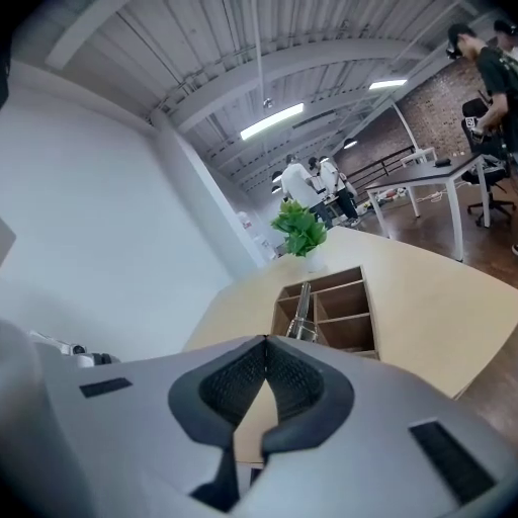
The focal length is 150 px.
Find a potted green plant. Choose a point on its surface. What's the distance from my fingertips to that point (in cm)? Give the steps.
Where the fingertips would meet: at (262, 331), depth ≈ 10.7 cm
Potted green plant: at (298, 229), depth ≈ 49.5 cm
Forward = object depth - fingertip depth = 49.5 - 10.7 = 38.8 cm
Right of the fingertips ≈ 9.6 cm
Down from the fingertips ≈ -15.3 cm
Straight-line distance = √(forward² + right² + down²) = √(38.8² + 9.6² + (-15.3)²) = 42.8 cm
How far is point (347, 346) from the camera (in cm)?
22.6
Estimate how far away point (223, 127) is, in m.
1.661
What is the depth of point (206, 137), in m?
1.682
